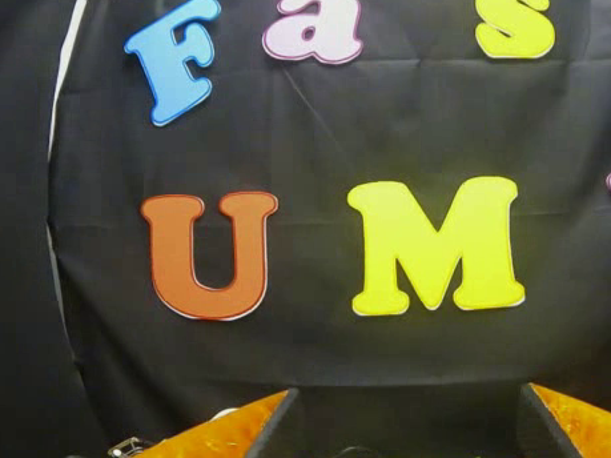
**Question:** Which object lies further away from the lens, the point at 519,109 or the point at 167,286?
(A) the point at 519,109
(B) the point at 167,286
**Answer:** (B) the point at 167,286

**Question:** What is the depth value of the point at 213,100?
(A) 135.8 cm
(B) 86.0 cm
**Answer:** (B) 86.0 cm

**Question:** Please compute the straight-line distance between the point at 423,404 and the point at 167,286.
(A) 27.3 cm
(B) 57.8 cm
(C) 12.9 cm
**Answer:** (B) 57.8 cm

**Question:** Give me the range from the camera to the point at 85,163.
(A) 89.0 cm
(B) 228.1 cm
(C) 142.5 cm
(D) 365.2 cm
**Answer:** (A) 89.0 cm

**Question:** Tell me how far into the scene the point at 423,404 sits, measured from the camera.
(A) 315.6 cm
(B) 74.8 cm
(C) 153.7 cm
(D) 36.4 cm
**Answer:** (B) 74.8 cm

